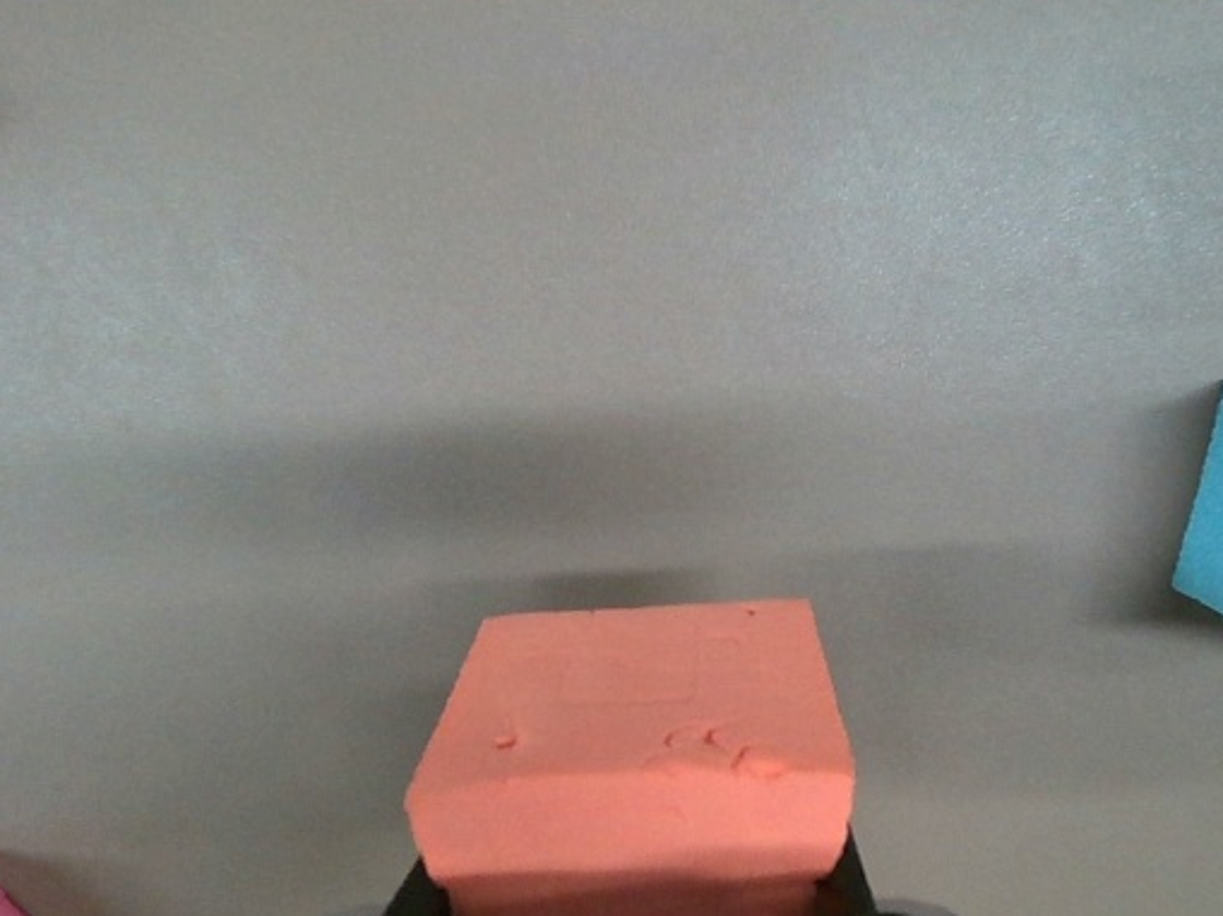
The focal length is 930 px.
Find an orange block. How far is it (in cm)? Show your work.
Location: (630, 794)
Edges: (419, 841), (844, 841)
Apparent size = 844 - 419 = 425 px
Real size ≈ 5.8 cm
Depth = focal length * real size / apparent size = 930 * 5.8 / 425 = 12.7 cm
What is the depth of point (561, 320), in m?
0.25
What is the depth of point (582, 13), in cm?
23.7
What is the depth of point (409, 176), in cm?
24.6
